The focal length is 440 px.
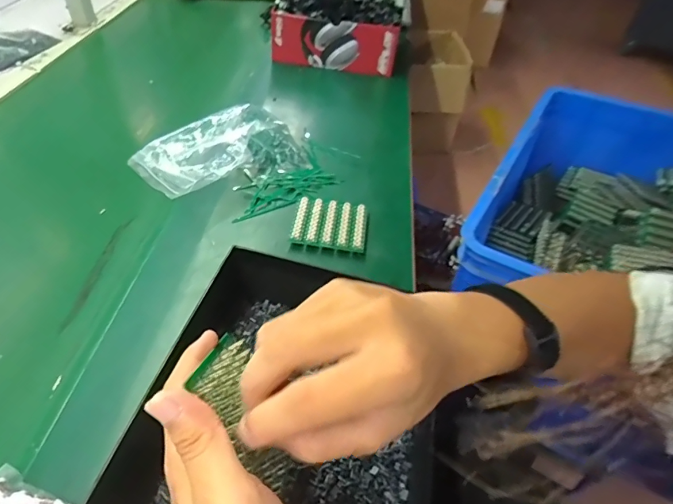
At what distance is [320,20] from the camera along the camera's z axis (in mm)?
814

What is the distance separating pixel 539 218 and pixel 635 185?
0.198m

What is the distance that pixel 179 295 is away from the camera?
0.455 metres

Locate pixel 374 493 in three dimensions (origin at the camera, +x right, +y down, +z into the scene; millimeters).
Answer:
(24, 159, 294)

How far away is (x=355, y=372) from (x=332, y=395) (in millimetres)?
13

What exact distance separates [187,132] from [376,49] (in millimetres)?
413

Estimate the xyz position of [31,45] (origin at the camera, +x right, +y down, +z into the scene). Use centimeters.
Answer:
(-60.4, -40.9, 83.3)

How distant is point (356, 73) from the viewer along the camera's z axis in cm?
86.1

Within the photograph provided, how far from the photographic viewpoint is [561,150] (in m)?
1.045

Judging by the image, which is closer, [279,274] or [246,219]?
[279,274]

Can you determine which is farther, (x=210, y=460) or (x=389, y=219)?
(x=389, y=219)

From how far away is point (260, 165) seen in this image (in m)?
0.627

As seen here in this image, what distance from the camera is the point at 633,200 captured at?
90.0cm

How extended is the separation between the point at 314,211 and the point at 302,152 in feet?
0.426

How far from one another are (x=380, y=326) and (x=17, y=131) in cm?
88.7

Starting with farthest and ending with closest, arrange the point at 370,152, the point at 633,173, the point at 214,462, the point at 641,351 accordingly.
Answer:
the point at 633,173 → the point at 370,152 → the point at 641,351 → the point at 214,462

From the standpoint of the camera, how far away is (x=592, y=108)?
39.65 inches

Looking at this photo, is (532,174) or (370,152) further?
(532,174)

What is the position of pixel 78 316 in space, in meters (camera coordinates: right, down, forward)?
(-0.262, 0.065, 0.430)

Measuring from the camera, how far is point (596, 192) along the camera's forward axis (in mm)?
926

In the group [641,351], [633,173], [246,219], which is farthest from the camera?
[633,173]

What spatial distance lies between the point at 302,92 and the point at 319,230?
0.454 m

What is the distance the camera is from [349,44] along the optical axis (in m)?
0.819
